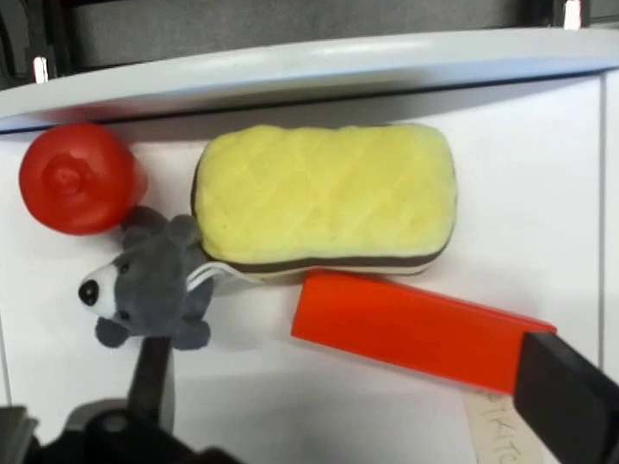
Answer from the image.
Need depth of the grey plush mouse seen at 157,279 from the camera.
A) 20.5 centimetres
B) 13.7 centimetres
A
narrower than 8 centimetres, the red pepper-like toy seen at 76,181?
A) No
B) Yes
B
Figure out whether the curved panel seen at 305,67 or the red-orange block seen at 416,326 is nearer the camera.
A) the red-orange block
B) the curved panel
B
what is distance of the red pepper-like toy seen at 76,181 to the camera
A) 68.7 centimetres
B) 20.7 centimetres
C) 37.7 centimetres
B
